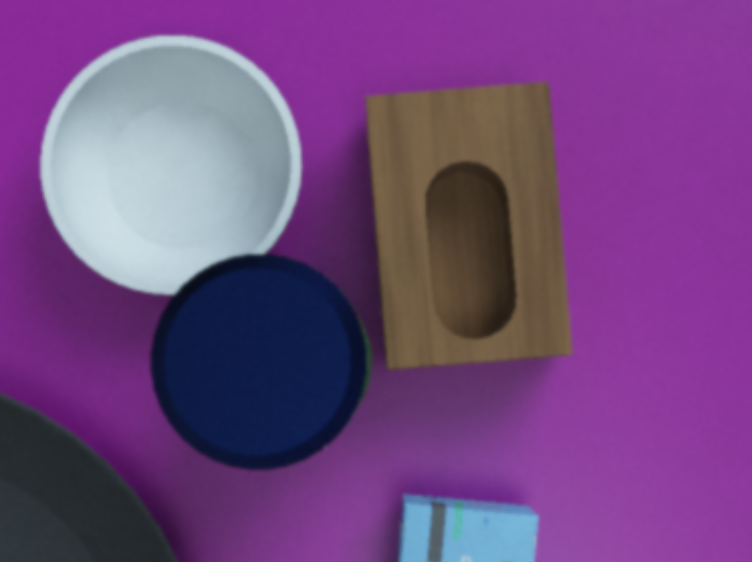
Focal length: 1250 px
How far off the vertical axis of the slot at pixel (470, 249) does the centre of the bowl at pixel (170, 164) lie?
10.1 centimeters
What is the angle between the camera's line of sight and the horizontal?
86°
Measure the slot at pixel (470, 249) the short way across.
2.7 centimeters
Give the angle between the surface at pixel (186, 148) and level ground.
0°
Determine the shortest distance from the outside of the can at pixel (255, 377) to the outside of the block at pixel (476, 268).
0.5 centimeters
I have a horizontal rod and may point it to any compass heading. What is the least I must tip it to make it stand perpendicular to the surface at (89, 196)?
45°
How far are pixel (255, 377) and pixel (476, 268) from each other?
13.9 centimeters
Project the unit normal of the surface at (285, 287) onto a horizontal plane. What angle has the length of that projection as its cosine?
90°
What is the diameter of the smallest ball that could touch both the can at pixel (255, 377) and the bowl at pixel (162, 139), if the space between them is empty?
0.7 centimeters
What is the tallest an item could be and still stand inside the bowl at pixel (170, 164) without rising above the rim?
2.4 centimeters
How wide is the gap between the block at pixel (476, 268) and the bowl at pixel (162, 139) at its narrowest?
2.2 centimeters
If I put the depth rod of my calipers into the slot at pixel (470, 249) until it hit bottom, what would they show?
2.4 centimeters
